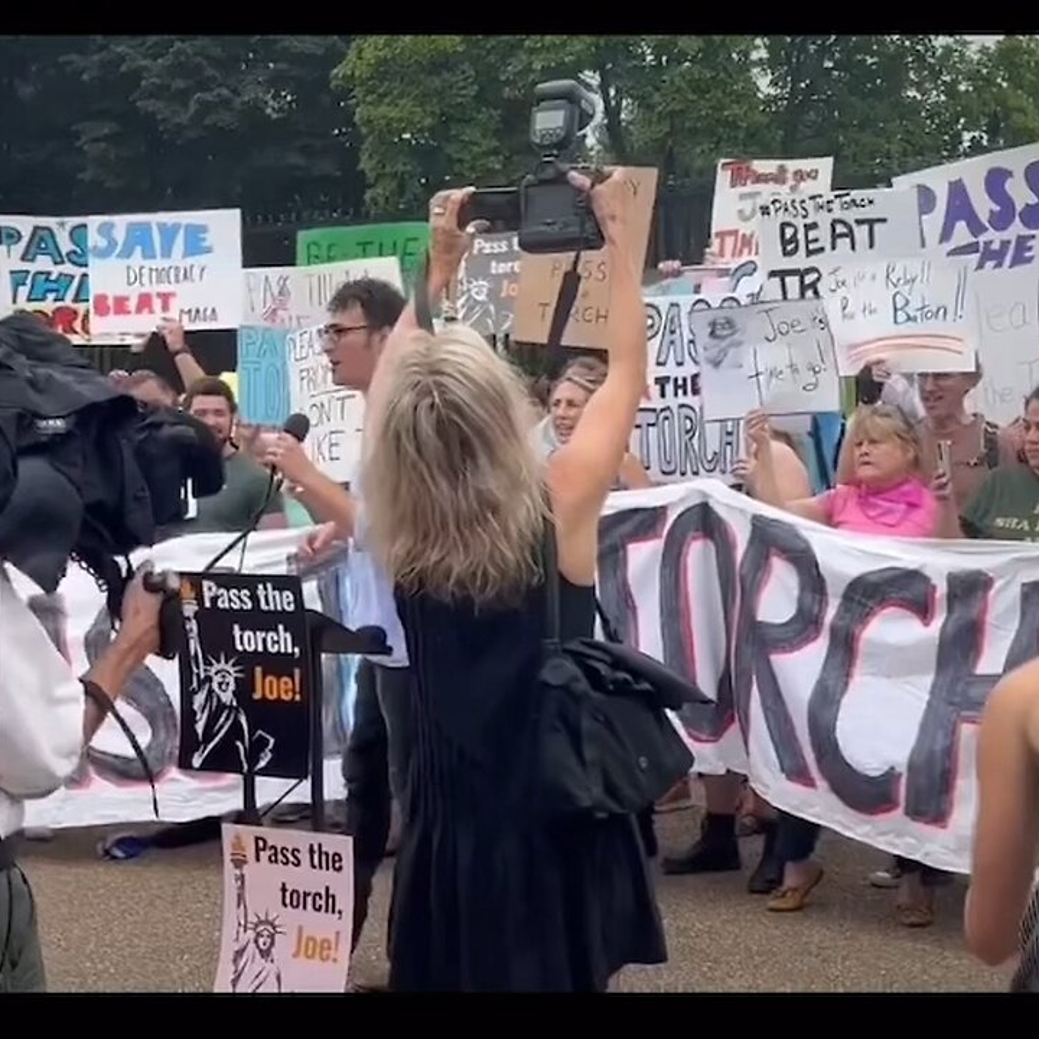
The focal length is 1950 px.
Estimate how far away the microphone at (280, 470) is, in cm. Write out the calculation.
Opposite edges: (295, 411), (295, 563)
Actual span parallel to the image plane ≈ 34.4 cm
Span in the image = 563 − 411 = 152 px
Depth = focal length × actual span / span in the image = 1950 × 34.4 / 152 = 441.3 cm
